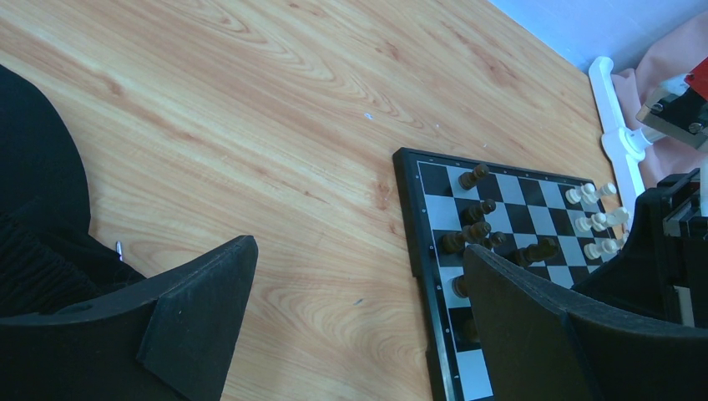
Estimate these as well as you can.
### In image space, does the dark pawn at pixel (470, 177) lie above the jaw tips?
yes

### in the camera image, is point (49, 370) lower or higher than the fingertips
lower

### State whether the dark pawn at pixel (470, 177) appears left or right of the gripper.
right

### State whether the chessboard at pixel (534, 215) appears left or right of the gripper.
right

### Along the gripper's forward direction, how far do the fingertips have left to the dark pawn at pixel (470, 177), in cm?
14.6

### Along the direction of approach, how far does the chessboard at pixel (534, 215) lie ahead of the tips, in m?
0.145

